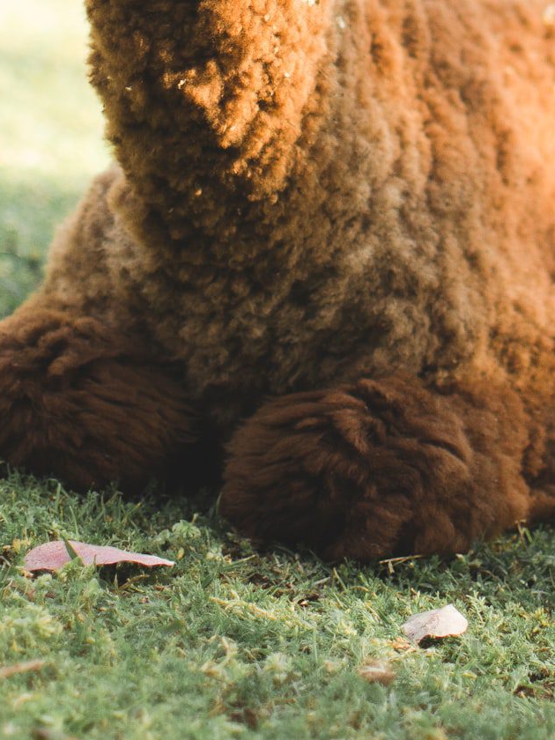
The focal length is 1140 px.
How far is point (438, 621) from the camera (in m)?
2.061
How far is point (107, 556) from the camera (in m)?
2.074
